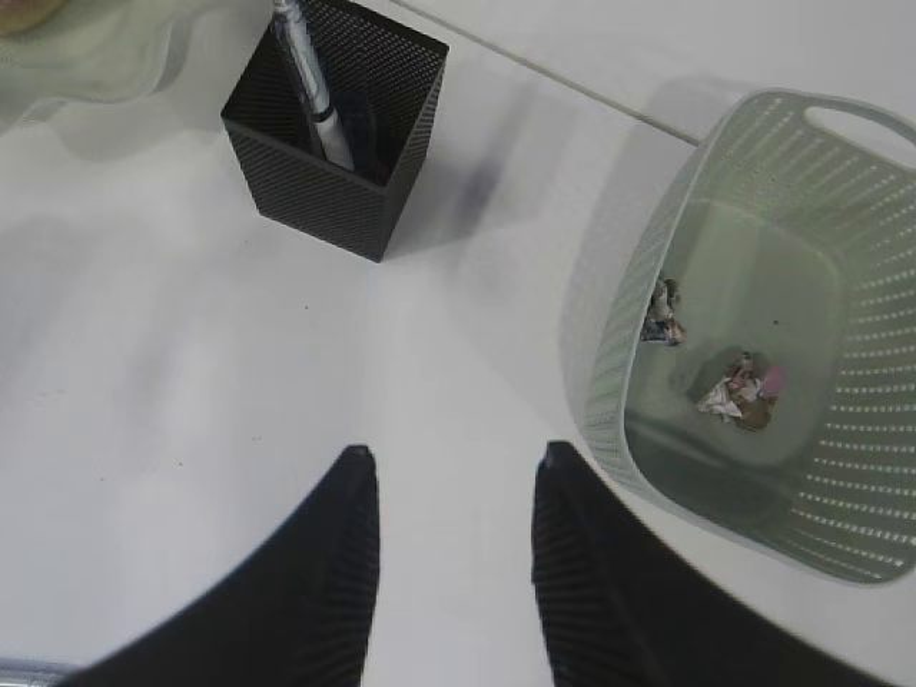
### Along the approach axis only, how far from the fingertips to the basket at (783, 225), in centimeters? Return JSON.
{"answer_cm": 29.7}

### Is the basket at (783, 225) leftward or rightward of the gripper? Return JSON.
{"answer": "right"}

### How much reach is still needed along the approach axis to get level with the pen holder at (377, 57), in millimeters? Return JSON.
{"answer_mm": 245}

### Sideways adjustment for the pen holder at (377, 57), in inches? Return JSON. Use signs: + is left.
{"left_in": 1.2}

